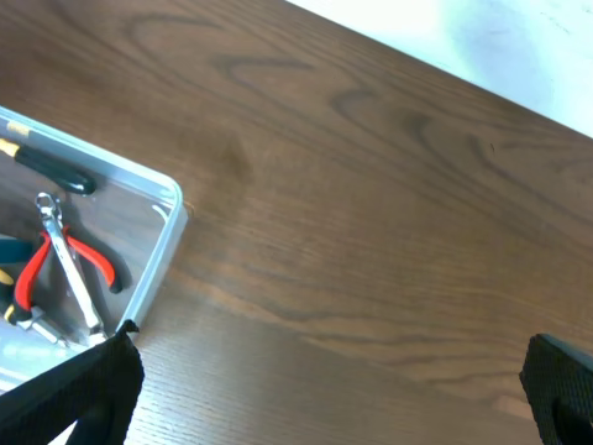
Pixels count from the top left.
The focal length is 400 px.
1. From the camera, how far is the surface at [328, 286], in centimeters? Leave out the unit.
43
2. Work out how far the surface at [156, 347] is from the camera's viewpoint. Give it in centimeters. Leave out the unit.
41
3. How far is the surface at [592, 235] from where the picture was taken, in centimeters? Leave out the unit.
46
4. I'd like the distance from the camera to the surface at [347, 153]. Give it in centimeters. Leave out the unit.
45
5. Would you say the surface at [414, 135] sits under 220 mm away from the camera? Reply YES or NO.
NO.
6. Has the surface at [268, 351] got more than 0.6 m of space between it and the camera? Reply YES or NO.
NO.
